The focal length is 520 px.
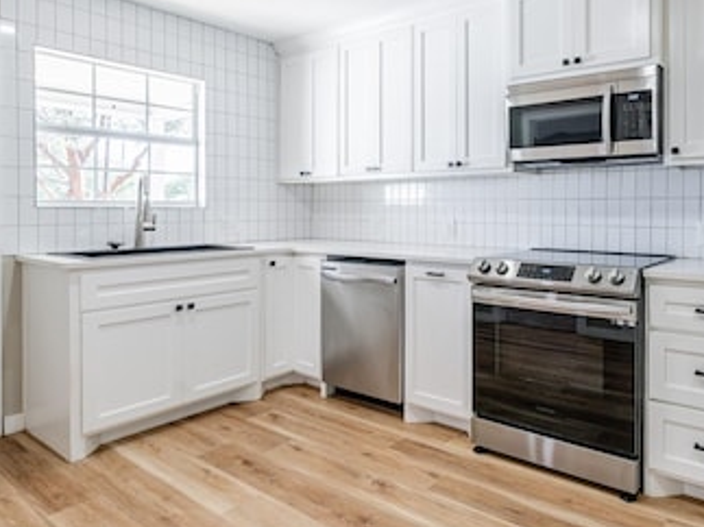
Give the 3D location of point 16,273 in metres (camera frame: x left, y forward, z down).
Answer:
(1.72, 3.40, 0.01)

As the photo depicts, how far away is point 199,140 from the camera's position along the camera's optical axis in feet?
13.2

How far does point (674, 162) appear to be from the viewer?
6.76 feet

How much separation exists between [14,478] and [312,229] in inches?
95.2

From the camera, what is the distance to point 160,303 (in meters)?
3.20

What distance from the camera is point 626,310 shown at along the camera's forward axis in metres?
2.00

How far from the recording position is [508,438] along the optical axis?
8.27 ft

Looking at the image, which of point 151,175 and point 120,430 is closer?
point 120,430

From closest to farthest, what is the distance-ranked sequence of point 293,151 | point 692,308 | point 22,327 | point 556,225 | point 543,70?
point 692,308, point 543,70, point 556,225, point 22,327, point 293,151

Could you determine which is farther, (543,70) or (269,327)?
(269,327)

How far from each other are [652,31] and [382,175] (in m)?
1.93

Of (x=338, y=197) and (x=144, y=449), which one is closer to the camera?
(x=144, y=449)

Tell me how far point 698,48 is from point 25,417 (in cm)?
394

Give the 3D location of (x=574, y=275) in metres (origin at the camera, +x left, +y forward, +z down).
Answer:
(-0.99, 2.16, 0.05)

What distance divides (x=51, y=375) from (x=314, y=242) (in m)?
1.72

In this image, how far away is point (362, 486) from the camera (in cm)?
247

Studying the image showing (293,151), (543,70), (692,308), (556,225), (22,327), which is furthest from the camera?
(293,151)

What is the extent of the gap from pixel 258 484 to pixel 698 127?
2.53 m

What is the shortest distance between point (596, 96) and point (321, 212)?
274 centimetres

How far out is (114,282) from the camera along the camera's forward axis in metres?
3.03

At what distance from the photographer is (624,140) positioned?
217 centimetres

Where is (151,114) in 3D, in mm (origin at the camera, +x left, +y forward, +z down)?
(1261, 3828, -1033)

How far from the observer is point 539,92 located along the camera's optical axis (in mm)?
2465
